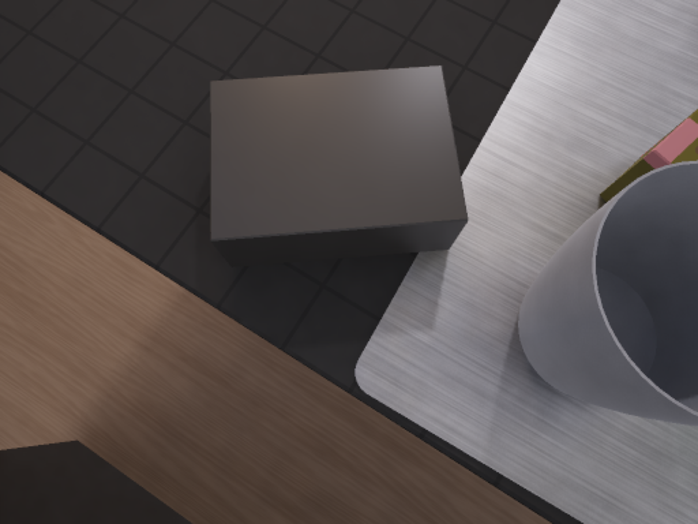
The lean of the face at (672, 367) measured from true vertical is 10 deg.
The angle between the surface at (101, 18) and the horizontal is 0 deg.
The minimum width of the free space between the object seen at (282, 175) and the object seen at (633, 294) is 4.0 centimeters.
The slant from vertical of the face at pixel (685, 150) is 90 deg.
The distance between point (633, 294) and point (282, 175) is 19.6 centimeters.
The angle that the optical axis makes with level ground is 73 deg.
